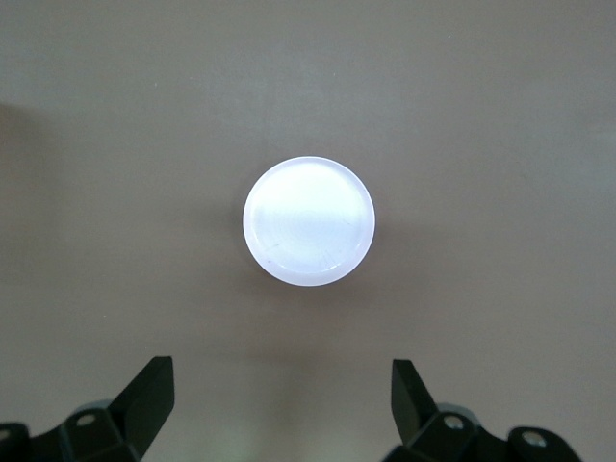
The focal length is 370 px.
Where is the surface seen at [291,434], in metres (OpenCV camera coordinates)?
(-0.032, 0.332, 0.608)

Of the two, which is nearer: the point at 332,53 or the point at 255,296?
the point at 332,53

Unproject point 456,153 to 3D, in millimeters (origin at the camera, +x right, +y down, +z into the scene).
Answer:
(206, -111, 522)

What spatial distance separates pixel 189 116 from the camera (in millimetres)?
507

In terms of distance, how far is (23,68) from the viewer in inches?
19.34

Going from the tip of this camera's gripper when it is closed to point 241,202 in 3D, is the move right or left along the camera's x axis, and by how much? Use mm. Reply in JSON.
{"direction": "left", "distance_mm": 88}

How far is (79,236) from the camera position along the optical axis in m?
0.539

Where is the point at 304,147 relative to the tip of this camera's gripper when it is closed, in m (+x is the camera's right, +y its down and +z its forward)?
(0.003, -0.178, 0.354)

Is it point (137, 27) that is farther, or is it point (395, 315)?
point (395, 315)

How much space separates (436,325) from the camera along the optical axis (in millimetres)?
574

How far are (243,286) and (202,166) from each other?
0.607 ft

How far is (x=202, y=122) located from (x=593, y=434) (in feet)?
2.609

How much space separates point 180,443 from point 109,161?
463 millimetres

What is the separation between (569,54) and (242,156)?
0.465 metres

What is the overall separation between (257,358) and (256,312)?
0.077 metres

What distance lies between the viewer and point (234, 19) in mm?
483

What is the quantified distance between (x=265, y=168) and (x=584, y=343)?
56.7 centimetres

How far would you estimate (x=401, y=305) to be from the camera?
567mm

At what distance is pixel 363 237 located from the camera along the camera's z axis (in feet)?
1.747

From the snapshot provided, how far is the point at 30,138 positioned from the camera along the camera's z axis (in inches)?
20.05

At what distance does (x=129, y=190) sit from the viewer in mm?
526

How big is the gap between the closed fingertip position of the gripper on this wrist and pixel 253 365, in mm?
452

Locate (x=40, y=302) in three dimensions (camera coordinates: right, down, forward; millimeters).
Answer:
(-408, 106, 558)

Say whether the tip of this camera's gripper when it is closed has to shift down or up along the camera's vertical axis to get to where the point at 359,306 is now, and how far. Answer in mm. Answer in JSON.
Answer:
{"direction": "down", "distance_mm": 53}

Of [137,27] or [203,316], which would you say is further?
[203,316]
